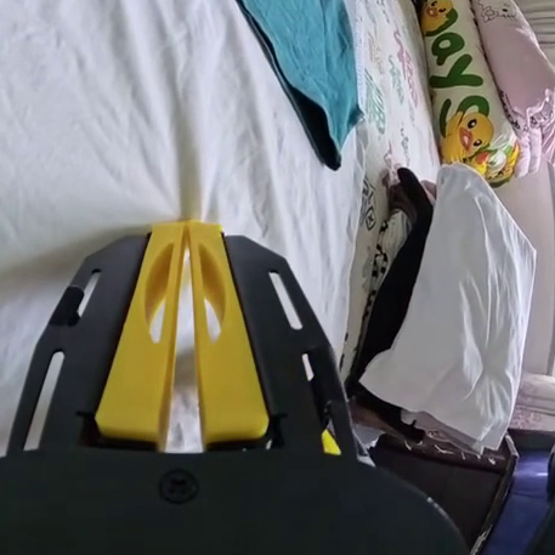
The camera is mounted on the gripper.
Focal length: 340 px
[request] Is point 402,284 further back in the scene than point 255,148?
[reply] yes
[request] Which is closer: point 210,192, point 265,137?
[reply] point 210,192
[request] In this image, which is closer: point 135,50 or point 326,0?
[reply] point 135,50
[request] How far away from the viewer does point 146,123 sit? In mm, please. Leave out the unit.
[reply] 154
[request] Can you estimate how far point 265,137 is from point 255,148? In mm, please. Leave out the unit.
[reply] 17
